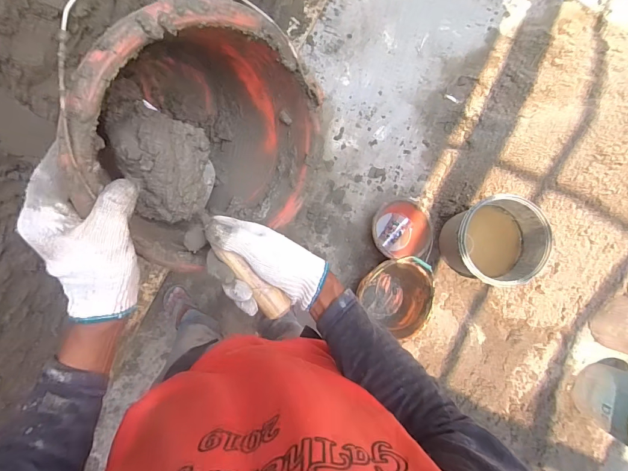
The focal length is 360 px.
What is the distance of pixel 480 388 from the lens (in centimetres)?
143.8

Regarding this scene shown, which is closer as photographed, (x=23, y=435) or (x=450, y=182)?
(x=23, y=435)

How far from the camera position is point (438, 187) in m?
1.486

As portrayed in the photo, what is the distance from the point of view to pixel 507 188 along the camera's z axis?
1391 mm

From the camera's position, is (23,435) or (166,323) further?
(166,323)

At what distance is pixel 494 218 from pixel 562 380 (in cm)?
78.9

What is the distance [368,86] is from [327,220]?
22.89 inches

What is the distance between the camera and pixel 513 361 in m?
1.458

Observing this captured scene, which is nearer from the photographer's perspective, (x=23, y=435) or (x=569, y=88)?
(x=23, y=435)

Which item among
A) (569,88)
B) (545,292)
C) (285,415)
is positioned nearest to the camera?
(285,415)

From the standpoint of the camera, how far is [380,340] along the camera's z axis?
0.425 metres

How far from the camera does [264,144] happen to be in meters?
0.539

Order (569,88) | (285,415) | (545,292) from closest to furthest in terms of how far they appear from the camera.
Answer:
(285,415) < (569,88) < (545,292)

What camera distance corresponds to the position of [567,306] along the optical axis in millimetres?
1451

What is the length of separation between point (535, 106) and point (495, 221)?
45.9 centimetres

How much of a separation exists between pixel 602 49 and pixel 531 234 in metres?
0.829

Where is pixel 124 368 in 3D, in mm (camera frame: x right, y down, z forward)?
(-674, 476, 1364)

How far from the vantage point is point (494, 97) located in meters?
1.395

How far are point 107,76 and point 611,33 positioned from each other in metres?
1.937

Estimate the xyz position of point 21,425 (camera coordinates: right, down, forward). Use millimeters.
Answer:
(-251, 164, 335)

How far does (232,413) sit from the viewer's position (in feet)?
1.120

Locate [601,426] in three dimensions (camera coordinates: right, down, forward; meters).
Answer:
(1.166, 0.772, 1.389)

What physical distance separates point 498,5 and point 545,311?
132.4cm
